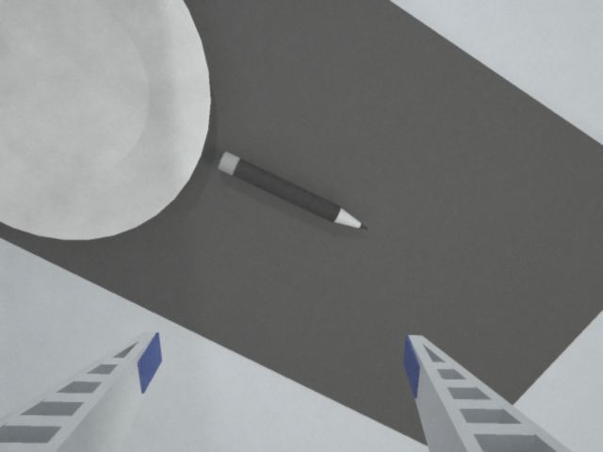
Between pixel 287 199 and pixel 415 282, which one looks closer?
pixel 287 199

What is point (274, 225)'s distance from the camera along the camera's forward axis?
369 mm

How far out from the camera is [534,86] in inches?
13.04

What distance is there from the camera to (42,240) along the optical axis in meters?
0.377

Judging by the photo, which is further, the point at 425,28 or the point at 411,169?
the point at 411,169

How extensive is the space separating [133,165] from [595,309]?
1.419 feet

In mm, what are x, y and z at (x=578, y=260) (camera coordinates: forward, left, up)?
(377, -246, -31)

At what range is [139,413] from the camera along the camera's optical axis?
442 mm

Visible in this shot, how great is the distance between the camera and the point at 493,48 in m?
0.323

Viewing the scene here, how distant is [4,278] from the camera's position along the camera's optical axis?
39.2cm

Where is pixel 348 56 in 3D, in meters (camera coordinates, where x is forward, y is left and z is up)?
(0.323, -0.036, 0.130)

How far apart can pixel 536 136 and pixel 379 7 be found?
0.532 feet

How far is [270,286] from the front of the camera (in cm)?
38.9

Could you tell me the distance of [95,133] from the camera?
1.118 ft

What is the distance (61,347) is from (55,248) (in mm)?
107

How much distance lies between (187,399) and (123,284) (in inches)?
5.54

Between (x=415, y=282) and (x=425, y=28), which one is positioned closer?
(x=425, y=28)
